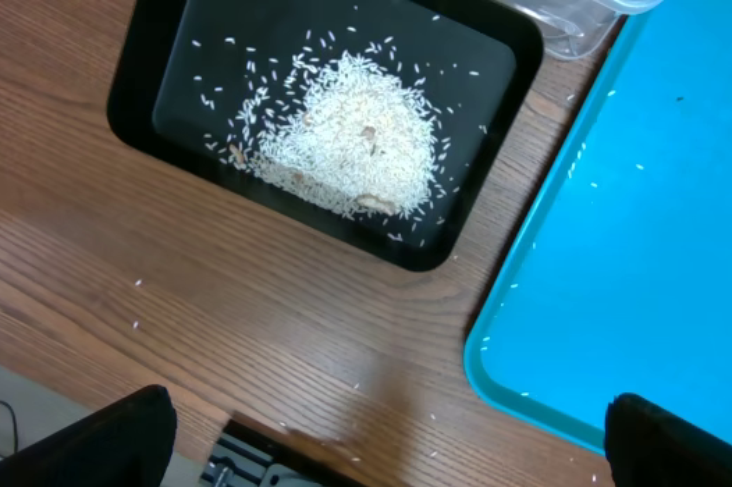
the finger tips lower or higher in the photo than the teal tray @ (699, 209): Lower
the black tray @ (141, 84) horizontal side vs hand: Left
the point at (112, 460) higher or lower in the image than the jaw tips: Lower
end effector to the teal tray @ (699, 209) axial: 0.247 meters
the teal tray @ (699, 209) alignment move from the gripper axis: 0.230 meters to the right; 0.047 meters down
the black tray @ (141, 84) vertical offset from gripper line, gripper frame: 0.037 meters up
